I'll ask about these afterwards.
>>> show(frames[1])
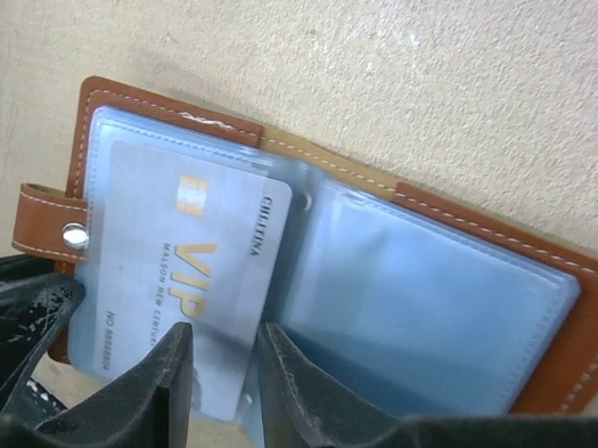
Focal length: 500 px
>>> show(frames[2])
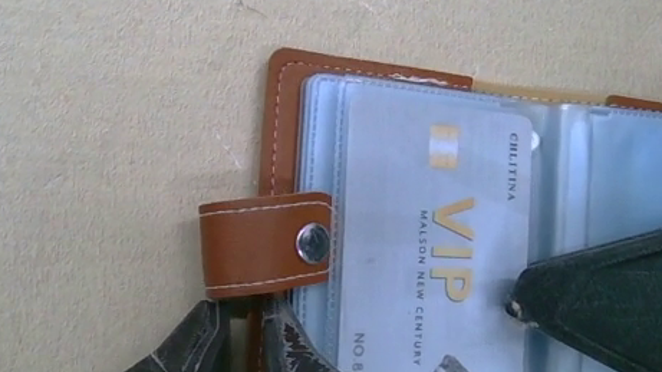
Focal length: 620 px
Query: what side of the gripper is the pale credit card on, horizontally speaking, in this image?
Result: right
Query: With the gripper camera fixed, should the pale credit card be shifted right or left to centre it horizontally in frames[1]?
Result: right
